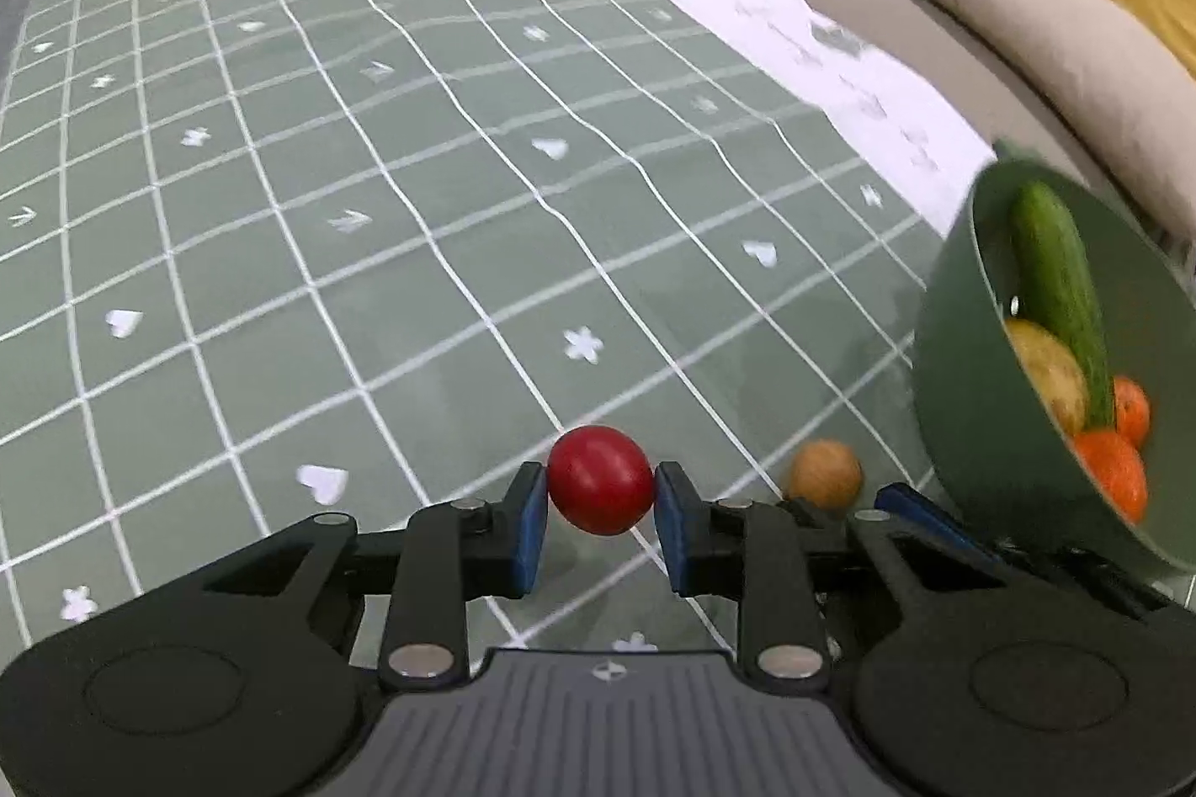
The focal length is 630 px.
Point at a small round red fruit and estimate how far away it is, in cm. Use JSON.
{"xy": [601, 479], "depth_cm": 14.7}
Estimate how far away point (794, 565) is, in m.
0.08
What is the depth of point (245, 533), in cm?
15.8
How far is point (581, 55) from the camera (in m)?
0.33
